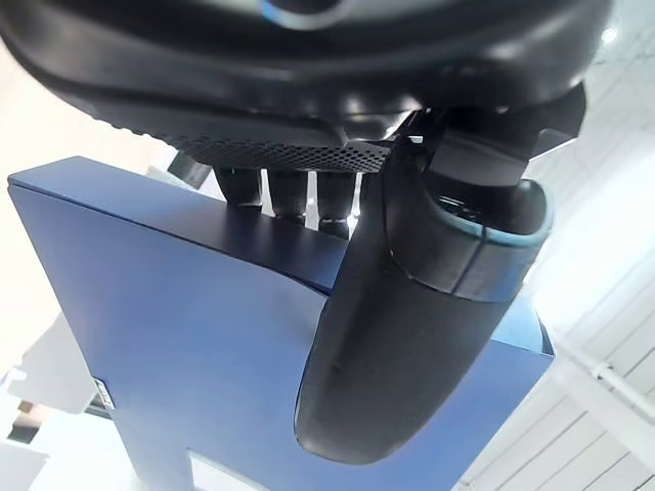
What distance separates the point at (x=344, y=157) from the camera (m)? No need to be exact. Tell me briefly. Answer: The camera is 0.09 m from the point at (x=344, y=157).
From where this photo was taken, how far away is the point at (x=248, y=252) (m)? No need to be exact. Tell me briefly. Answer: Roughly 0.10 m.
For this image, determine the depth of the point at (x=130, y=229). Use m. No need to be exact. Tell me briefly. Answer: Approximately 0.11 m.
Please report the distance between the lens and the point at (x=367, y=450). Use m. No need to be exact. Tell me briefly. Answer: About 0.08 m.
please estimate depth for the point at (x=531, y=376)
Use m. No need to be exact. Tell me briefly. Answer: The point at (x=531, y=376) sits about 0.10 m away.
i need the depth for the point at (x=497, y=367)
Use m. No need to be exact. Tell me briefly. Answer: Estimated at 0.10 m.
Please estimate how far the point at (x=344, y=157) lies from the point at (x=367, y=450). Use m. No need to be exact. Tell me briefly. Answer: approx 0.08 m
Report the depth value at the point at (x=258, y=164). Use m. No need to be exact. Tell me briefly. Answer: The depth is 0.09 m.
